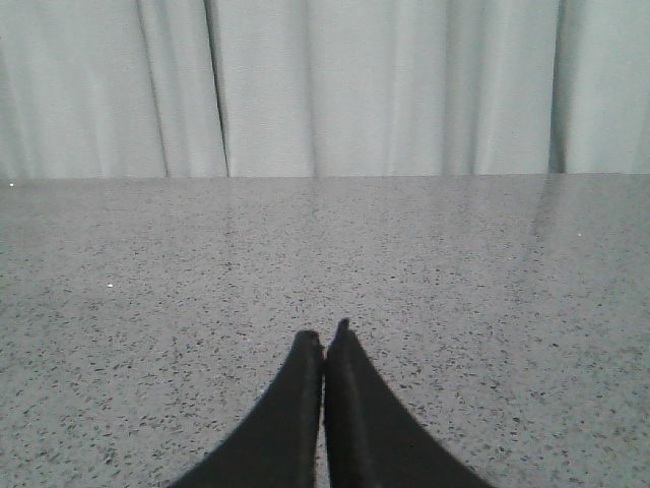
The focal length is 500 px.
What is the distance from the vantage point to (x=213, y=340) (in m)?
0.29

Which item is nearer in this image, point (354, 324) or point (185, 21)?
point (354, 324)

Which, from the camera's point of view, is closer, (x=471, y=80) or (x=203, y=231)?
(x=203, y=231)

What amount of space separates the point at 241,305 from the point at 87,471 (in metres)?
0.14

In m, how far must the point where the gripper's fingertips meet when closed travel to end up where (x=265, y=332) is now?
0.19

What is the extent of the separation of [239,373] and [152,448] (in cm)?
5.7

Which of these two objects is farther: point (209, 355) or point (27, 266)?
point (27, 266)

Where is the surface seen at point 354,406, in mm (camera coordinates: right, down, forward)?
(5, 30, 82)

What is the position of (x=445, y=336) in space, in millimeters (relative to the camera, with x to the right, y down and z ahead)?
(70, 66, 295)

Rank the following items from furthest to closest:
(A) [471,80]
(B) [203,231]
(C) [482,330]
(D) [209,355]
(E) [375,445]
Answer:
(A) [471,80], (B) [203,231], (C) [482,330], (D) [209,355], (E) [375,445]

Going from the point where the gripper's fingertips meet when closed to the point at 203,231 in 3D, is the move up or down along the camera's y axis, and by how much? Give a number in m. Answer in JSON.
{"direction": "up", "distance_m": 0.026}

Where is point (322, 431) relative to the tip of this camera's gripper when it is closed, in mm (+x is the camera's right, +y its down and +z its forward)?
(-1, 52, 90)

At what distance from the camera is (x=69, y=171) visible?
59.8cm

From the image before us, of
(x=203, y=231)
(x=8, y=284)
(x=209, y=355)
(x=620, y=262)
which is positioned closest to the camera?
(x=209, y=355)

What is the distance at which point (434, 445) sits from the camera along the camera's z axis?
7.2cm

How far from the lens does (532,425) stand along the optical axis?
230 mm

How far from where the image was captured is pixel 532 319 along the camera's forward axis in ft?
1.03

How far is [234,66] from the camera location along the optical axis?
21.82 inches

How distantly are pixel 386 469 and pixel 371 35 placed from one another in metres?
0.55

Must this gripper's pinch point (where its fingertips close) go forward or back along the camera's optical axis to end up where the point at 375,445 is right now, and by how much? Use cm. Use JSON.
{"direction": "back", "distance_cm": 4.6}

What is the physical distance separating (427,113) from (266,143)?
0.19 metres

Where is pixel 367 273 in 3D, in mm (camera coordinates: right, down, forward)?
(31, 37, 371)

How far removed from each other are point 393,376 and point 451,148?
42.0 centimetres

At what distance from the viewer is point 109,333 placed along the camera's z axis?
11.77 inches

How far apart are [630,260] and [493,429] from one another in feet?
0.79

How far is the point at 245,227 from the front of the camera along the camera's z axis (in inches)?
18.05

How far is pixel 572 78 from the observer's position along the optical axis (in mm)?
598
